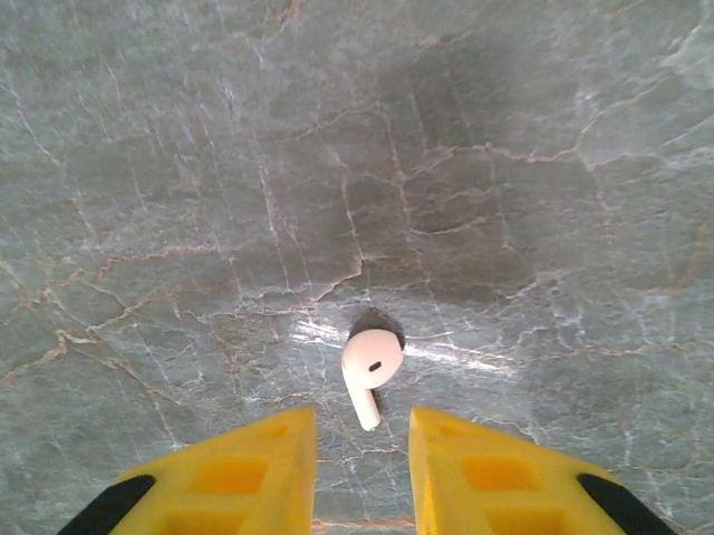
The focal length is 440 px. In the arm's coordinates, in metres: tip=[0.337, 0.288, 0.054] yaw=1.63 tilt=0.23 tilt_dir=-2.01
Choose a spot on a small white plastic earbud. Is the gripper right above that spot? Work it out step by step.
Small white plastic earbud: at (373, 357)
Where the gripper would land: (382, 363)
Gap right in the image ≈ -0.003 m
Gap up in the image ≈ 0.002 m
Image right, in the arm's axes = (cos(yaw), sin(yaw)) = (cos(1.63), sin(1.63)) = (-0.059, 0.998)
Image up, in the arm's axes = (-sin(yaw), cos(yaw)) = (-0.998, -0.059)
Move = gap right × image right + gap up × image up = -0.003 × (-0.059, 0.998) + 0.002 × (-0.998, -0.059) = (-0.002, -0.003) m
Target = tip + move = (0.337, 0.288) + (-0.002, -0.003) = (0.335, 0.285) m
Length of the move = √((-0.002)² + (-0.003)²) = 0.004 m
Lined up (within 0.02 m)? 0.004 < 0.02, so yes
